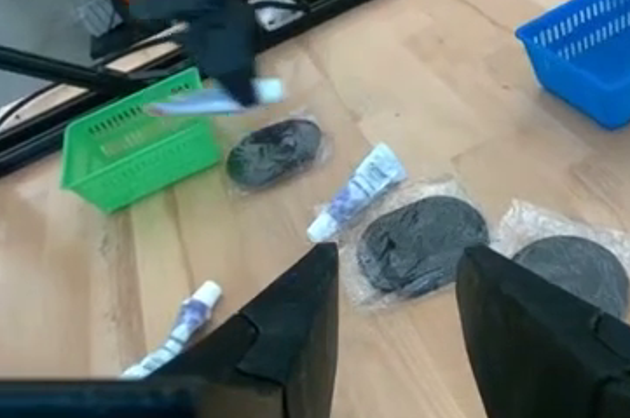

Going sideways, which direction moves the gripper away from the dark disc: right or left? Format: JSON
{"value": "left"}

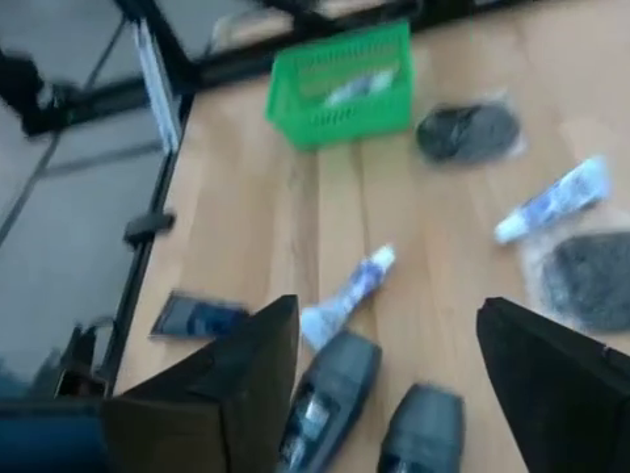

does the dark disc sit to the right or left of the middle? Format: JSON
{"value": "right"}

